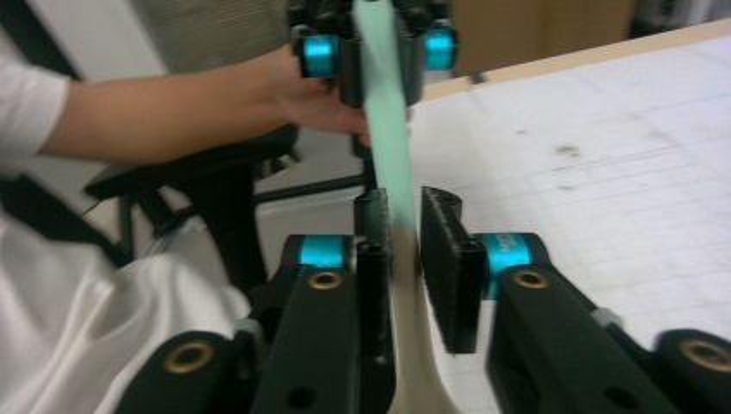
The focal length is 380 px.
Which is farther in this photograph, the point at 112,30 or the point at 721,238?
the point at 112,30

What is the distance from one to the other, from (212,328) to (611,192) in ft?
1.071

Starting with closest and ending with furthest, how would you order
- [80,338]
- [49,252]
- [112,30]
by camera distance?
[80,338] < [49,252] < [112,30]

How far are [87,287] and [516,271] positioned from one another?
320mm

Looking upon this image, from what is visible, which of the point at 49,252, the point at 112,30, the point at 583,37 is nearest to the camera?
the point at 49,252

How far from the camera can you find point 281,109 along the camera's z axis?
1.017 ft

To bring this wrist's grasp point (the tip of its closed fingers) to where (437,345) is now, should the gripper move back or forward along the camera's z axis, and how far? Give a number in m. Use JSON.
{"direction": "forward", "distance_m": 0.103}

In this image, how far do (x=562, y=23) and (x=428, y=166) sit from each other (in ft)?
5.444

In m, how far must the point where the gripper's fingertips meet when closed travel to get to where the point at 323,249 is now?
0.034

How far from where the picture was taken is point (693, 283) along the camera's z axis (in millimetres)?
211

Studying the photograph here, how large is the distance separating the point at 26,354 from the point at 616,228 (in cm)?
39.6

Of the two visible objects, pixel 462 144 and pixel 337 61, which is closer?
pixel 337 61

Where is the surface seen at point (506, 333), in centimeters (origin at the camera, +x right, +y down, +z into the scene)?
(2.5, 2.3, 6.6)

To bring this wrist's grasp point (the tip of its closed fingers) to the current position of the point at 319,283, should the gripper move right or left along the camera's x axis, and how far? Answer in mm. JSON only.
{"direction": "left", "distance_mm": 17}

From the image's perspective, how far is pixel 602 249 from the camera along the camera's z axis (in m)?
0.243

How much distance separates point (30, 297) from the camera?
0.257m

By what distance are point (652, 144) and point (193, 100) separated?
401 millimetres

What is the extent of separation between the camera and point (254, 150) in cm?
39.4

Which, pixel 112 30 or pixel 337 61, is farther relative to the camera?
pixel 112 30

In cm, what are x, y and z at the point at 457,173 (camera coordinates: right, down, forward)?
(8.5, -3.0, 34.4)

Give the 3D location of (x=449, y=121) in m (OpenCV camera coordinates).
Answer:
(0.095, -0.096, 0.424)

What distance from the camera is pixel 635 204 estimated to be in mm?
267

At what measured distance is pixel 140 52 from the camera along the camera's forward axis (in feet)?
7.085

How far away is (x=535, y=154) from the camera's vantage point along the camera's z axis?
1.115 ft

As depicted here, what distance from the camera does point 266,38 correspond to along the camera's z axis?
7.683 feet

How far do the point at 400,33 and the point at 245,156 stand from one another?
31.8 cm

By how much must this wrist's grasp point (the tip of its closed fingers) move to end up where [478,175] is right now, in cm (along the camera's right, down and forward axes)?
(9.2, -3.4, 22.2)
